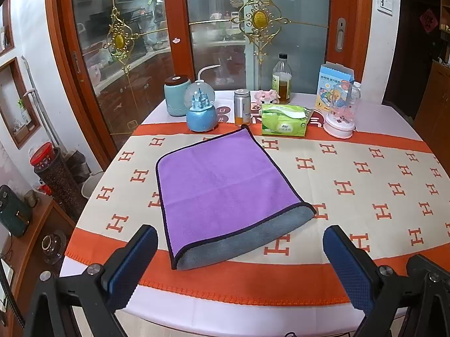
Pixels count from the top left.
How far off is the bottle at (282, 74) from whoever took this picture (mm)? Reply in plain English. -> Seen from the camera, the bottle at (282, 74) lies at a depth of 678 mm.
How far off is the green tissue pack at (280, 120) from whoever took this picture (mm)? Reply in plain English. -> Seen from the camera, the green tissue pack at (280, 120) lies at a depth of 560 mm.
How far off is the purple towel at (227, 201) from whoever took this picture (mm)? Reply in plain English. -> Seen from the camera, the purple towel at (227, 201) lies at a depth of 425 mm.
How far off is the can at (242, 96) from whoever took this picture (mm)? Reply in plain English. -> Seen from the camera, the can at (242, 96) lies at a depth of 579 mm.
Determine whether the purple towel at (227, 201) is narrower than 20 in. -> yes
